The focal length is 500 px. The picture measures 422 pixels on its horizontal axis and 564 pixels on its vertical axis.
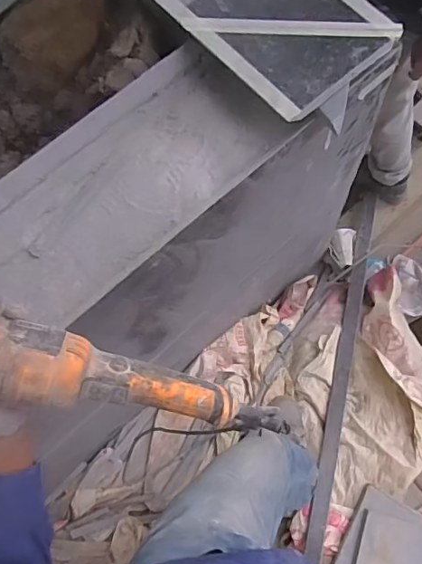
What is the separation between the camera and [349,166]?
1010 millimetres

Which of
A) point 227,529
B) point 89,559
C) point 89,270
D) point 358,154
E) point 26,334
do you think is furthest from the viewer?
point 89,559

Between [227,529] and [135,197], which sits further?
[135,197]

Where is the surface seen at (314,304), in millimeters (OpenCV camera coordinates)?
(321, 70, 1530)

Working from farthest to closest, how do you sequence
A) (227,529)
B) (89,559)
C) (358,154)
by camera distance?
(89,559)
(358,154)
(227,529)

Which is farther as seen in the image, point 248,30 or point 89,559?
point 89,559

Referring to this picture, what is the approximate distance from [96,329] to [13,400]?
1.058 feet

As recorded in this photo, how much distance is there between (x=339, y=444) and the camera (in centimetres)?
130.7

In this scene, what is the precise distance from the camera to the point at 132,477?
4.228ft

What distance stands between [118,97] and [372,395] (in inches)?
40.20

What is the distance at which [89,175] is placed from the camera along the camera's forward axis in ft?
2.39

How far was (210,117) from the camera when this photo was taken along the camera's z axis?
74.3 cm

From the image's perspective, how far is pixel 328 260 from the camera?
5.074ft

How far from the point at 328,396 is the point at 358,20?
37.96 inches

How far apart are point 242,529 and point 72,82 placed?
0.71 m

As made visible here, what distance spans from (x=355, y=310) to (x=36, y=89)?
39.72 inches

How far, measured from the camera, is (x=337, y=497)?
1.27 meters

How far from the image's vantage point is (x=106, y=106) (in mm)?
751

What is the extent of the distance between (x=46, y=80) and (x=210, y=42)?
28.7cm

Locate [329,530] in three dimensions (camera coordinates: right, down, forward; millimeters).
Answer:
(299, 621, 1234)

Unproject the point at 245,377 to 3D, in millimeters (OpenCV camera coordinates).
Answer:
(95, 255, 1343)

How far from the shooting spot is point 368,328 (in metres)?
1.41

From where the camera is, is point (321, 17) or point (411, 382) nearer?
point (321, 17)
